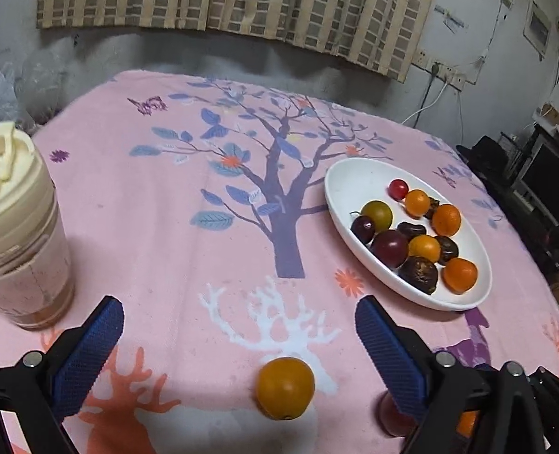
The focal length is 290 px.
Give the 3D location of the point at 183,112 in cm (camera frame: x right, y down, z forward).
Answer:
(-14.7, -18.0, 40.7)

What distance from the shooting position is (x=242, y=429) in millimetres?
144

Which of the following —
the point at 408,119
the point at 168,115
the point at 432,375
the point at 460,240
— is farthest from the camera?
the point at 408,119

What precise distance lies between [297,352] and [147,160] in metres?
0.258

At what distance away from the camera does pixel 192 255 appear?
0.228 metres

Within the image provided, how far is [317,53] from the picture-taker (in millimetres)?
937

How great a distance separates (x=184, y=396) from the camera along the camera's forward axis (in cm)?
14.7

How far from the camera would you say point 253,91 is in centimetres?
56.6

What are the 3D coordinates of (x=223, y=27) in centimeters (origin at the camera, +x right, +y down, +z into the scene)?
(-15.9, -65.2, 76.1)

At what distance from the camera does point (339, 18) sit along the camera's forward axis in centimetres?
80.6

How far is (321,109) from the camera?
0.575 meters

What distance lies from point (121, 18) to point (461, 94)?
1482 millimetres

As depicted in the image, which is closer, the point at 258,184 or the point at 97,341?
the point at 97,341

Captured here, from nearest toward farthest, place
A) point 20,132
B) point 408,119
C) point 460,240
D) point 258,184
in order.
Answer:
point 20,132, point 258,184, point 460,240, point 408,119

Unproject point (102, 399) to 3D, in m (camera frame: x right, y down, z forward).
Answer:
(-0.101, 0.106, 0.125)

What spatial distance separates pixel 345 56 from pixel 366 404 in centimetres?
100.3

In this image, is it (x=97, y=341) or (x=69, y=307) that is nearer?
(x=97, y=341)

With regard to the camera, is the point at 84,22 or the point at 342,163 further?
the point at 84,22

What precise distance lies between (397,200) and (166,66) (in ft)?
3.124

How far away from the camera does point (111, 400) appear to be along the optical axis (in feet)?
0.414

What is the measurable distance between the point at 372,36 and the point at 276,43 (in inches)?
13.76

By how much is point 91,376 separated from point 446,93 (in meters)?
1.473

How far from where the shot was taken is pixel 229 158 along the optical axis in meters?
0.351
